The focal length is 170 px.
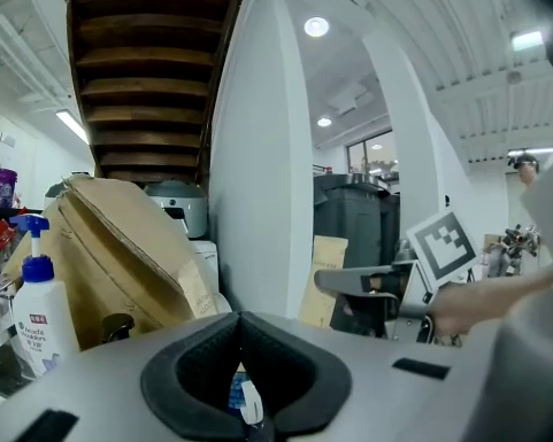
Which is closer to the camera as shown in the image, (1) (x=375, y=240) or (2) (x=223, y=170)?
(1) (x=375, y=240)

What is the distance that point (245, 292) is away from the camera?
0.928m

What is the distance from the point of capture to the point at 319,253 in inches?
10.07

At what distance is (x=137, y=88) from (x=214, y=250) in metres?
1.499

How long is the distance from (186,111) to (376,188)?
1663 millimetres

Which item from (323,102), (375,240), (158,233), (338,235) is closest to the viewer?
(158,233)

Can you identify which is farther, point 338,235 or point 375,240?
point 375,240

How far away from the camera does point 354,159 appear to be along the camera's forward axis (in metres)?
5.769

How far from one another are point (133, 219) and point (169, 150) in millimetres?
1926

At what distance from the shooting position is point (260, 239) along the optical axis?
0.780m

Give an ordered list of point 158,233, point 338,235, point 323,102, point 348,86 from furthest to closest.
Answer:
point 323,102 → point 348,86 → point 338,235 → point 158,233

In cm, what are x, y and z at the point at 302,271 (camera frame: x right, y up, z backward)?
(9.5, -17.4, -59.5)

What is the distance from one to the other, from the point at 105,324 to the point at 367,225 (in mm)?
984

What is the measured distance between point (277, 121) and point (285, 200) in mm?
328

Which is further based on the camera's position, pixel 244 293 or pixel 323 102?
pixel 323 102

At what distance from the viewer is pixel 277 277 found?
2.081 ft

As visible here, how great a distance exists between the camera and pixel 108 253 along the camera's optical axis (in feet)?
0.460

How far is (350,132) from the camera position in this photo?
550.5cm

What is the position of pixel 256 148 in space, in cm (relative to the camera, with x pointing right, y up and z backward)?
(-8.8, 35.9, -82.5)

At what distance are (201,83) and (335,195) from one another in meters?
1.467

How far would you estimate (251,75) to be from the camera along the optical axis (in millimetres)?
890

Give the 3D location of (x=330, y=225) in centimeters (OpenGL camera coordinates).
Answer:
(24.6, -1.9, -79.6)

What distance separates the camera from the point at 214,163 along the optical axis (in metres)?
1.891
